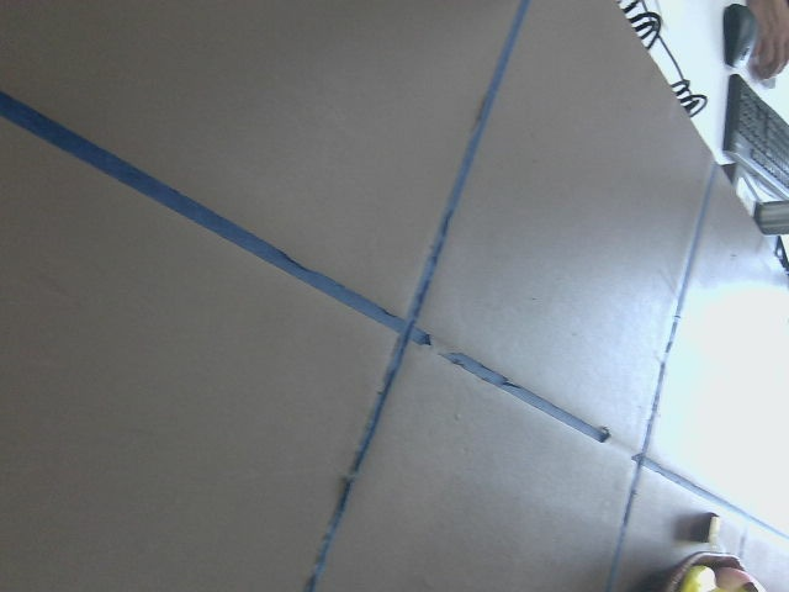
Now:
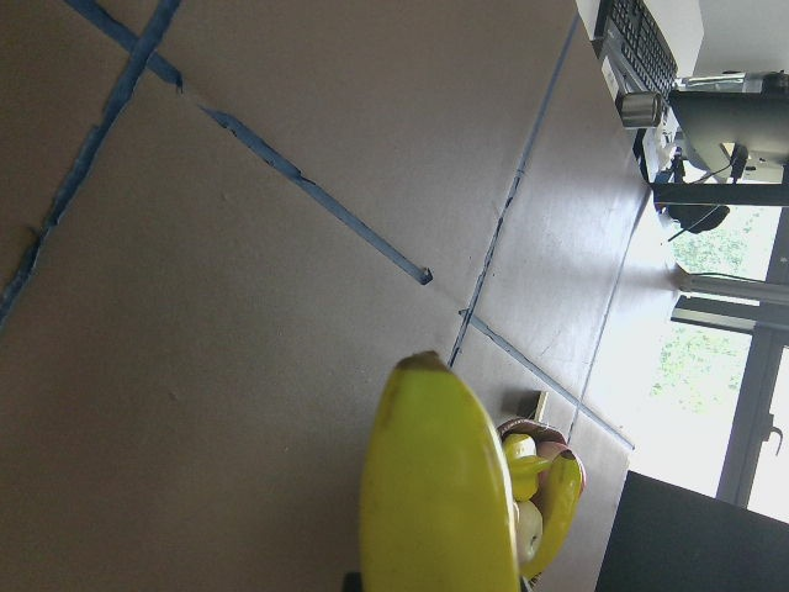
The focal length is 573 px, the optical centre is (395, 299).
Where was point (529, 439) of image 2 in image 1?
[707, 570]
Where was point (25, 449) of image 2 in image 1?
out of view
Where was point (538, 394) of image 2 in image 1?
[709, 517]
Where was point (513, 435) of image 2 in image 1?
[692, 569]
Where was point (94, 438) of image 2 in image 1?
out of view
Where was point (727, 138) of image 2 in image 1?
out of view
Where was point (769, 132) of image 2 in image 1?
out of view
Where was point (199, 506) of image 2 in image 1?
out of view
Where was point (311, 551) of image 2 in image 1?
out of view
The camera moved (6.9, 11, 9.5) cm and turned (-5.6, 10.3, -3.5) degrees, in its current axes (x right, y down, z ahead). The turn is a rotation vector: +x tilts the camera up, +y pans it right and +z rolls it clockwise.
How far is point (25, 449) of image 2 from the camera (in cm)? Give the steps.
Match in image 1: out of view, so can't triangulate
Depth: about 28.9 cm
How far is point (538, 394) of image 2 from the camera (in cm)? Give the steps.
Match in image 1: (709, 517)
Lens distortion: small
With the camera's turn undone = (709, 517) rotated by (5.6, -10.3, 3.5) degrees = (568, 455)
Shift in y = 455 - 394 = 61 px
Pixels from centre = 455 - 299 = 156 px
Depth = (focal length * move down - pixels from centre * move ahead) / shift = (573 * 11 - 156 * 9.5) / 61 = (6303 - 1482) / 61 = 4821 / 61 = 79.0 cm
